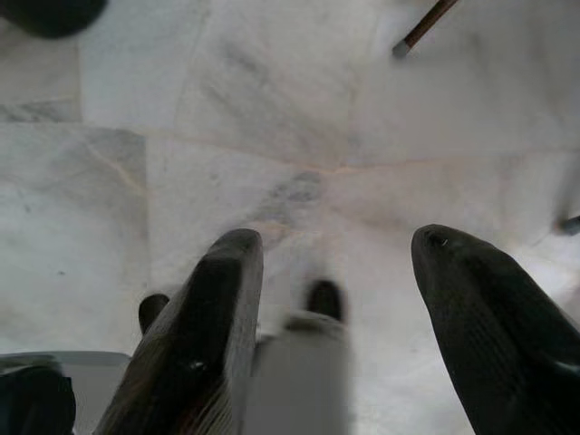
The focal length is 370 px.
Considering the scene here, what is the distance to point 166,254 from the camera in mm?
676

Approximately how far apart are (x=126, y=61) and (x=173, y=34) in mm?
108

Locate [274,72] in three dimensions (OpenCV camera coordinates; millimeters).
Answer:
(-30, -268, 680)

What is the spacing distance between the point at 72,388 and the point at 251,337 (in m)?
0.382

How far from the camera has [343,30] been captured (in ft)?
2.211

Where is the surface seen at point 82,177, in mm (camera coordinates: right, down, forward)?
(-402, -75, 704)

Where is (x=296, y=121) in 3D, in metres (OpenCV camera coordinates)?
(0.012, -0.172, 0.669)

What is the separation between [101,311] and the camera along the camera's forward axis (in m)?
0.684

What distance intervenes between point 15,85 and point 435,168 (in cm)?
87.5

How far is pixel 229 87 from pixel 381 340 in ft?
1.752

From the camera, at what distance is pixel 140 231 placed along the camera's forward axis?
683 millimetres

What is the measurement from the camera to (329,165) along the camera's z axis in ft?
2.157

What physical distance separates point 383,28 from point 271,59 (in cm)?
21.3

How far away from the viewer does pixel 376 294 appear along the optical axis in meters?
0.639

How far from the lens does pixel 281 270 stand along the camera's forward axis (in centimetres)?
65.4

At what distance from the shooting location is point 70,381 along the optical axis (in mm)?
365

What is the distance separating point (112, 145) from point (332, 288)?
19.49 inches

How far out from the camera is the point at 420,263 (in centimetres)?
9.8
